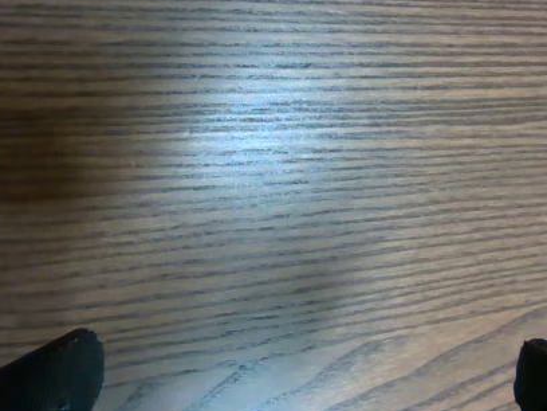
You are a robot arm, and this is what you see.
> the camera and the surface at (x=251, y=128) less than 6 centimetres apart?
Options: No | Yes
No
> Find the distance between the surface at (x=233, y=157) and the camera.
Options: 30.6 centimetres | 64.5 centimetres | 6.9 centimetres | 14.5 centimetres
14.5 centimetres
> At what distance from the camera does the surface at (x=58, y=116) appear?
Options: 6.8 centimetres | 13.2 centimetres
13.2 centimetres
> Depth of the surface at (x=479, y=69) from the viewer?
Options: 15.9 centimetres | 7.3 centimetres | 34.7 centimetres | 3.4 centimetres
15.9 centimetres
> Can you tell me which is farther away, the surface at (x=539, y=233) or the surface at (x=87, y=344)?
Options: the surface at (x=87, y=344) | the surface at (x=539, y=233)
the surface at (x=539, y=233)
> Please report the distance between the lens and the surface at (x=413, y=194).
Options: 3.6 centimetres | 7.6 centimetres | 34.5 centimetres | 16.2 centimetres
16.2 centimetres
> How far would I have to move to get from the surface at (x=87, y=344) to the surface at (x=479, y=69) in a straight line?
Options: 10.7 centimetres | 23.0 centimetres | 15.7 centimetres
15.7 centimetres
